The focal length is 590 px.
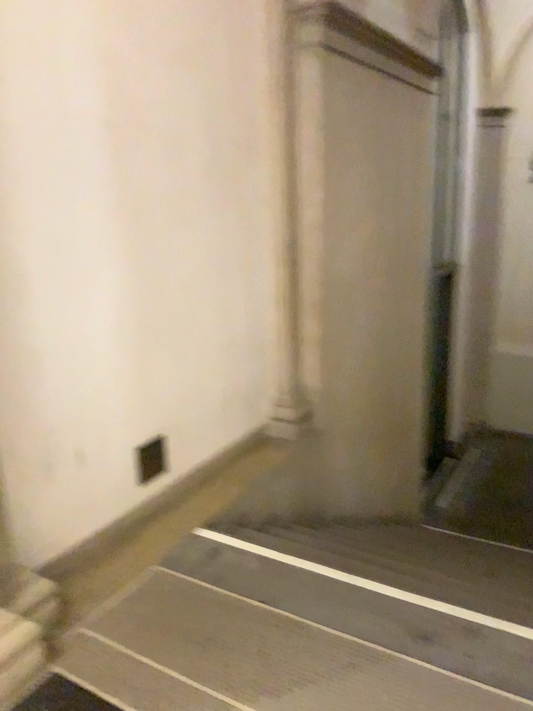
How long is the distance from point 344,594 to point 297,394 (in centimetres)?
171

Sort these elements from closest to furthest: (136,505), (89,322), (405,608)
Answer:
(405,608) → (89,322) → (136,505)

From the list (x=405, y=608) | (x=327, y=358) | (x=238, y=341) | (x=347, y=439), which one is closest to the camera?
(x=405, y=608)

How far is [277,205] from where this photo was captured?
11.9 ft

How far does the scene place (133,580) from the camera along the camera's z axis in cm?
247

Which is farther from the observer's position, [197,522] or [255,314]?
[255,314]

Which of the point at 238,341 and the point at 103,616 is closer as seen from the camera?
the point at 103,616

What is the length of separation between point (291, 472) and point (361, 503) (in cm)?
101

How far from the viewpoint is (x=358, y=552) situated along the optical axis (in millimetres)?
3297

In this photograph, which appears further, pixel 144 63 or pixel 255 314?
pixel 255 314

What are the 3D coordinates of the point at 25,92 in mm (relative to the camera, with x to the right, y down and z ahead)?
(-872, -940, 2135)

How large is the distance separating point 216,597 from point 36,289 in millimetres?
1384

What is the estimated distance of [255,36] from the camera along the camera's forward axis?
10.8ft

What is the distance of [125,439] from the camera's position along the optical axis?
2775mm

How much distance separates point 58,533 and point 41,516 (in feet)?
0.45

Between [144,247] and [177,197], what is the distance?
1.13 ft

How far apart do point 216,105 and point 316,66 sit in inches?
30.9

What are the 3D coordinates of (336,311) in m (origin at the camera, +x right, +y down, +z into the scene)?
(0.45, -0.28, 3.91)

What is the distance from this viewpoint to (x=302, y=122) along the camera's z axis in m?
3.56

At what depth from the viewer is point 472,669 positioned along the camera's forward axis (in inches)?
76.6

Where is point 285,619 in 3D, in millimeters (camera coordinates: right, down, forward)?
(68, 985, 2201)

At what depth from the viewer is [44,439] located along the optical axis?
2.35m

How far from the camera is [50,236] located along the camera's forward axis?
2283mm
